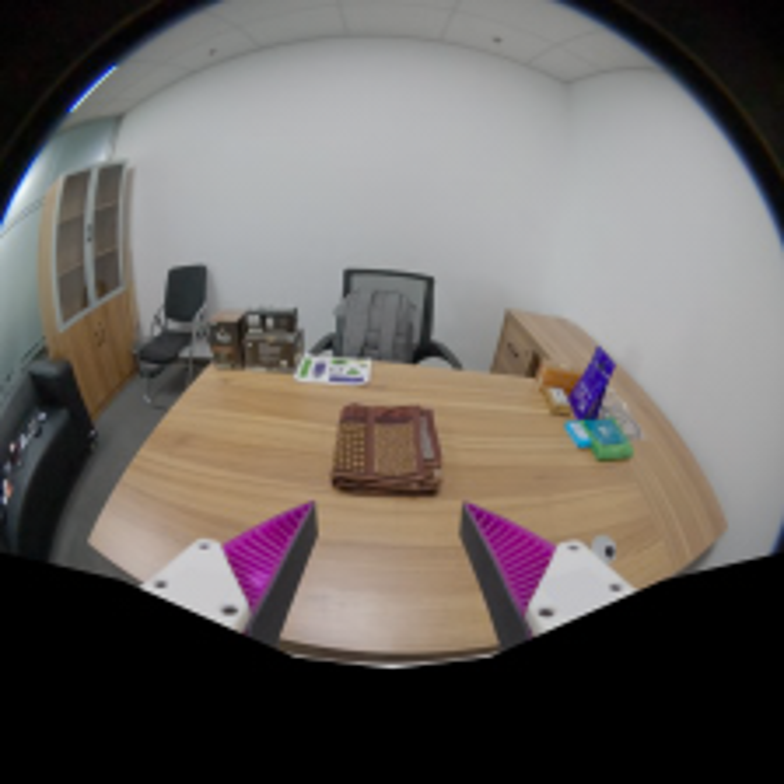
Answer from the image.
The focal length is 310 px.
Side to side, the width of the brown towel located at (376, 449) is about 18.4 centimetres.
